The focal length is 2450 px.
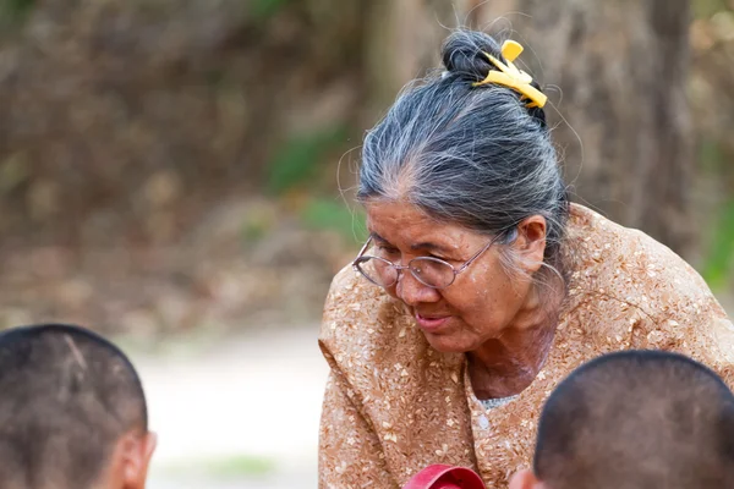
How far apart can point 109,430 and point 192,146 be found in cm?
1517

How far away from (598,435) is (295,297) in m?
12.0

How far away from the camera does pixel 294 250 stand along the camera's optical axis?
16937 mm

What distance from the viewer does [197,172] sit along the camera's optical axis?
1931 centimetres

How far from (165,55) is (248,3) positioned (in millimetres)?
794

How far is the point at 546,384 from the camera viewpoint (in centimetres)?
547

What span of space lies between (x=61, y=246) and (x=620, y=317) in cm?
1341

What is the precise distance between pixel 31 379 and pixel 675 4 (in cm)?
586

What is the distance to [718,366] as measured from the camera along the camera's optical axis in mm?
5242

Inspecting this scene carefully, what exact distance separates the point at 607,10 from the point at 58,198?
1021cm

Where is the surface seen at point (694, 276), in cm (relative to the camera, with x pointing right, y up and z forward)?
(74, -7, 555)

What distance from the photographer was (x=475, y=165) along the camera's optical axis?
5109 millimetres

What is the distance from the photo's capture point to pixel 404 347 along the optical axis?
574 centimetres

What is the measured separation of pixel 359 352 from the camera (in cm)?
569

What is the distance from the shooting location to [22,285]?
1694 cm

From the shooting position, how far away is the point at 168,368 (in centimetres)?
1371

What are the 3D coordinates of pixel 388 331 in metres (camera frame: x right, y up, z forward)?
(0.05, -0.21, 5.77)

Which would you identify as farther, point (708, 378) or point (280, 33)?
point (280, 33)

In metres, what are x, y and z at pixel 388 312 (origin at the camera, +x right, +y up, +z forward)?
(0.05, -0.16, 5.79)

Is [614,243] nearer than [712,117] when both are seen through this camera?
Yes

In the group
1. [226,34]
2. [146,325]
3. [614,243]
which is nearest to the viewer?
[614,243]

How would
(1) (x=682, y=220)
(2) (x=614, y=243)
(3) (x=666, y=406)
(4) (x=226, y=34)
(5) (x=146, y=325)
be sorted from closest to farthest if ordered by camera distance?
(3) (x=666, y=406) < (2) (x=614, y=243) < (1) (x=682, y=220) < (5) (x=146, y=325) < (4) (x=226, y=34)

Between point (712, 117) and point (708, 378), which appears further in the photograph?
point (712, 117)
